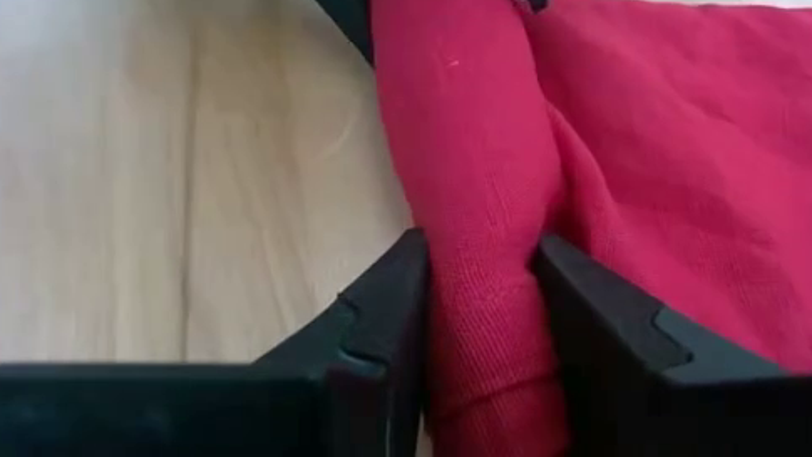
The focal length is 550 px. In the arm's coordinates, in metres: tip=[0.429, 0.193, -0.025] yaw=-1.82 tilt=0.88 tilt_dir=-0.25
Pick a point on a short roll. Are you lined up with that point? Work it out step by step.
Short roll: at (471, 189)
Spot straight below the gripper: (485, 248)
Error right in the image ≈ -0.004 m
Error up in the image ≈ 0.006 m
Image right, in the arm's axes = (cos(yaw), sin(yaw)) = (cos(-1.82), sin(-1.82)) = (-0.247, -0.969)
Image up, in the arm's axes = (-sin(yaw), cos(yaw)) = (0.969, -0.247)
Move = error right * image right + error up * image up = -0.004 * (-0.247, -0.969) + 0.006 * (0.969, -0.247) = (0.007, 0.002) m
Target = tip + move = (0.429, 0.193) + (0.007, 0.002) = (0.436, 0.195) m
Distance to move = sqrt(0.007^2 + 0.002^2) = 0.007 m
Lined up (within 0.02 m)? 0.007 < 0.02, so yes
